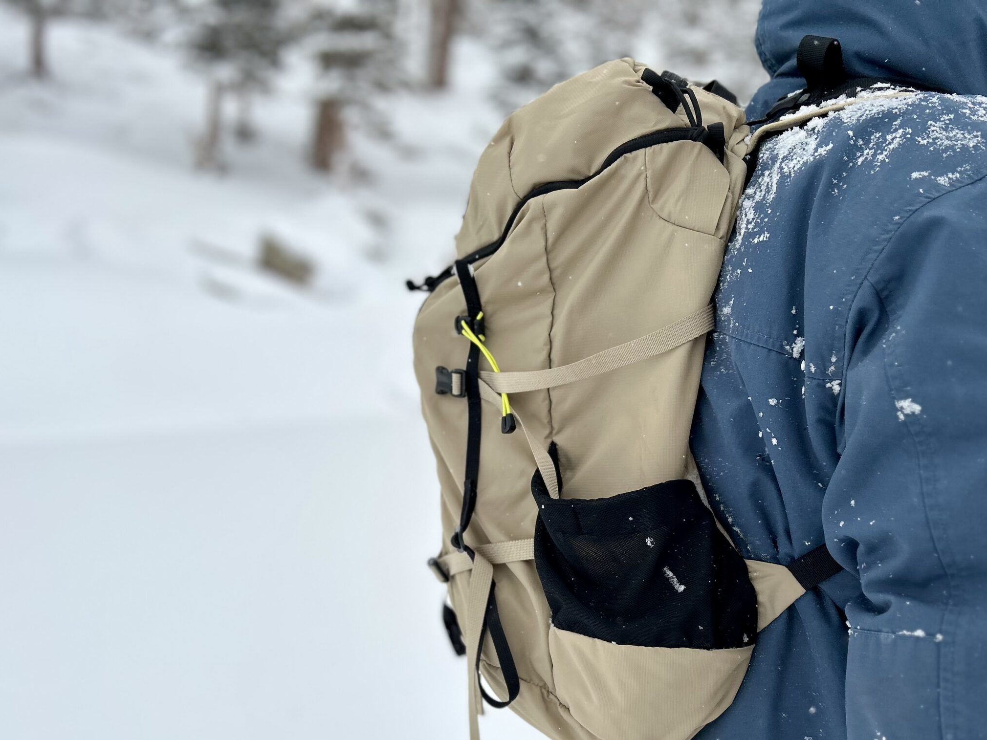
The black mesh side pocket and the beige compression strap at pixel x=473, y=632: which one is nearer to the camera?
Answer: black mesh side pocket
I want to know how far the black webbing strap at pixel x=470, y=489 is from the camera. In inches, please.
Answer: 35.4
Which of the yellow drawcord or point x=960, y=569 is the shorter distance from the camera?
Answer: point x=960, y=569
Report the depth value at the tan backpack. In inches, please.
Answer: 32.4
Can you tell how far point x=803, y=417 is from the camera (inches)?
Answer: 28.9
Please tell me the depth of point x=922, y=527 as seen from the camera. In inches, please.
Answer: 25.2
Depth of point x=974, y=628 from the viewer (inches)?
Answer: 24.8
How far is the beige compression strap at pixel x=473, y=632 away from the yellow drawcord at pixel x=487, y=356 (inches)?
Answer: 8.8
